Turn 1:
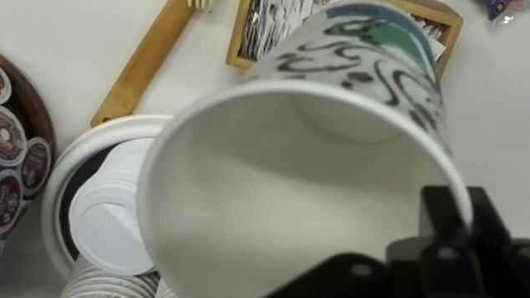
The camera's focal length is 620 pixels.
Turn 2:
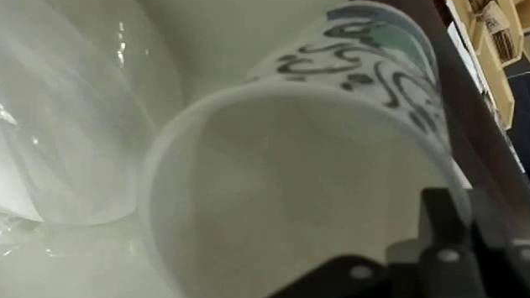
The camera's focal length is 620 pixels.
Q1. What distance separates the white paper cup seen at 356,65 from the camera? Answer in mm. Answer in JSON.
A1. {"estimate_mm": 164}

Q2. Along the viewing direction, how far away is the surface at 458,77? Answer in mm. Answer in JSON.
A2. {"estimate_mm": 323}

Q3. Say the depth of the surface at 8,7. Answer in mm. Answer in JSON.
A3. {"estimate_mm": 225}

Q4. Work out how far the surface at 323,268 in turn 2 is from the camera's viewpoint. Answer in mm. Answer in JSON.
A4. {"estimate_mm": 120}

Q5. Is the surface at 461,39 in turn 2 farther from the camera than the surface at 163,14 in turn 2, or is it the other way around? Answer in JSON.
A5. {"estimate": "surface at 461,39 in turn 2"}

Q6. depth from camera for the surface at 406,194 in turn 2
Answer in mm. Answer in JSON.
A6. {"estimate_mm": 204}

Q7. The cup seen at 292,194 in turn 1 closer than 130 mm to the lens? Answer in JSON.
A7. {"estimate": false}

